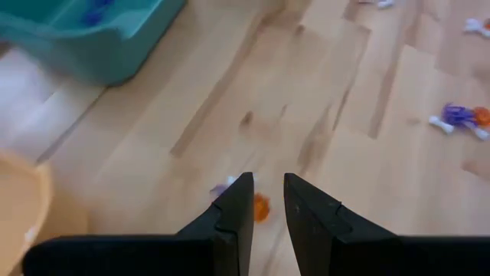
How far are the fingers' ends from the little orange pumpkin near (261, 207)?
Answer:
111 millimeters
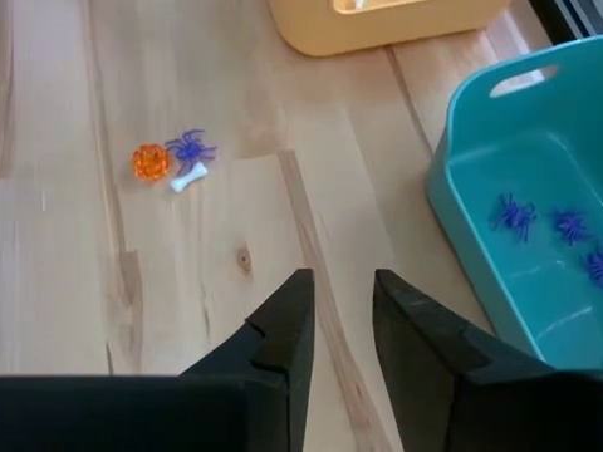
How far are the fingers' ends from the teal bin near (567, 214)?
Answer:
229 millimeters
